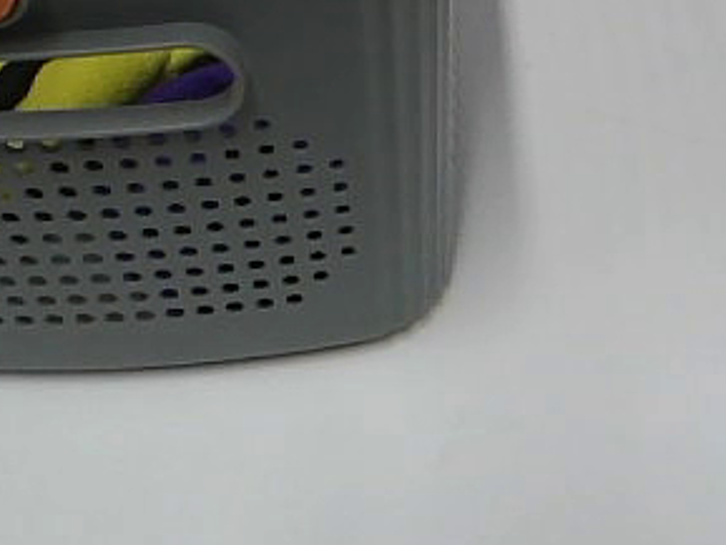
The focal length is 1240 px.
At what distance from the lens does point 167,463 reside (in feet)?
1.369

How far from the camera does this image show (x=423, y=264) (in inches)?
16.53

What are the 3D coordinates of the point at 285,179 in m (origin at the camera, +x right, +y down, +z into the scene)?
(-0.023, -0.027, 0.370)

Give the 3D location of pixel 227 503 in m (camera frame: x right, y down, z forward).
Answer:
(-0.044, 0.075, 0.404)

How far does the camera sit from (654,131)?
0.503 m

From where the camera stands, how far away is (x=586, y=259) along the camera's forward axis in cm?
46.0

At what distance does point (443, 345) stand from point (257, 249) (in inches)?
3.30

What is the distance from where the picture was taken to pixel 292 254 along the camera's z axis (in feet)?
1.299

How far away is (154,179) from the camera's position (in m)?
0.366

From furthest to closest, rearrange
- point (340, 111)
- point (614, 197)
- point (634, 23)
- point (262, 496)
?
point (634, 23)
point (614, 197)
point (262, 496)
point (340, 111)

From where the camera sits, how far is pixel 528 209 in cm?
47.9

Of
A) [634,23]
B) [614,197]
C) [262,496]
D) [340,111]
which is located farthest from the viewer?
[634,23]

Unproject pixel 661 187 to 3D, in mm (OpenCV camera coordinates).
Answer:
(117, -34, 482)

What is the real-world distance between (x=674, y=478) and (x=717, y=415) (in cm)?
3.0

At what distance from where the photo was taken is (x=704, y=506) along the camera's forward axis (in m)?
0.386

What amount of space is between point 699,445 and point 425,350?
10.1 cm

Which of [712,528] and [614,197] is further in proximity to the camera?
[614,197]

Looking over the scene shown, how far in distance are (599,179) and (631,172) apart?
13mm

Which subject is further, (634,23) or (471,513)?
(634,23)

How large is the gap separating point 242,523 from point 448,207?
4.95 inches

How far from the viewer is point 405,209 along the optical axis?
0.390 m

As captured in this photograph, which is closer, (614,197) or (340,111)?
(340,111)

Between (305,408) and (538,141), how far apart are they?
0.515ft
